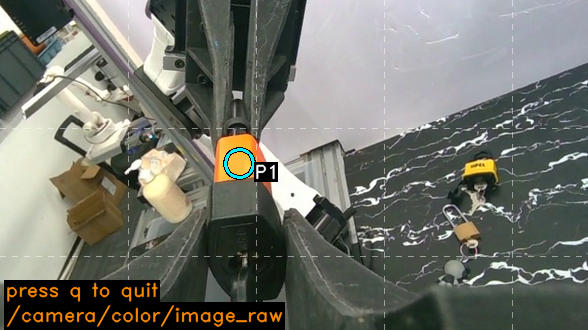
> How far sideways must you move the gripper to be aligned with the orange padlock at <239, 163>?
4 mm right
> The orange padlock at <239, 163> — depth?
135 mm
